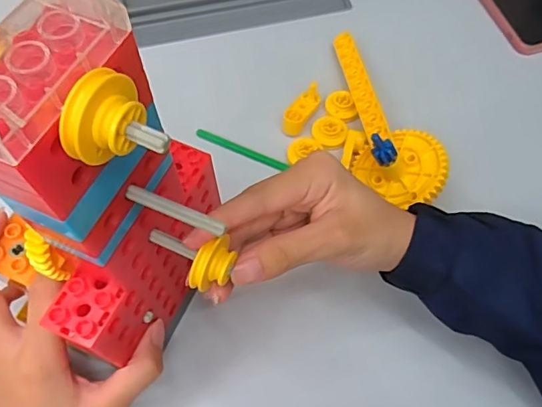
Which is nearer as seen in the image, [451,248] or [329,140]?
[451,248]

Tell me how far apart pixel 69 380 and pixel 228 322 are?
0.12 meters

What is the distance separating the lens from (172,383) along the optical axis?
1.125 ft

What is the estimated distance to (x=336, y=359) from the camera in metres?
0.36

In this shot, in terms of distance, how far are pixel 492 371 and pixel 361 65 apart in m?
0.28

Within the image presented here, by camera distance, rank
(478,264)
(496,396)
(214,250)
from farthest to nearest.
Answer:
(496,396) > (478,264) > (214,250)

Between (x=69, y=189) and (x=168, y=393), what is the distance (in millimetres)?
211

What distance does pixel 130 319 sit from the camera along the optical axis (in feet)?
0.91

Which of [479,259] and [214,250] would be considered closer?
[214,250]

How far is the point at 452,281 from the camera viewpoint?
0.28 meters

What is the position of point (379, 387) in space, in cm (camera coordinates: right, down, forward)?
(7.9, 13.4, 35.1)

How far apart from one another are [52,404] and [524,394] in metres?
0.31

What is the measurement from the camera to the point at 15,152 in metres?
0.15

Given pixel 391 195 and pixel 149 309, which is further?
pixel 391 195

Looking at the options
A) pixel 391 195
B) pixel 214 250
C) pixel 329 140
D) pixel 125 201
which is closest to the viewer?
pixel 125 201

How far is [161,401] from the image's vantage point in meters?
0.34

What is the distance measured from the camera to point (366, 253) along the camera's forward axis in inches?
10.69

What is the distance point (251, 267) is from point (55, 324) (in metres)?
0.10

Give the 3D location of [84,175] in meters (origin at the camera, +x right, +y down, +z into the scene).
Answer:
(-0.069, -0.010, 0.184)

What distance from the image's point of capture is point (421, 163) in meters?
0.38

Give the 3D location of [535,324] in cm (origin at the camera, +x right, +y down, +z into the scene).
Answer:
(15.2, 6.9, 27.0)

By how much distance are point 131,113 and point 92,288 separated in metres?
0.13

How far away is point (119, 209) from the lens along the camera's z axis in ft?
0.72
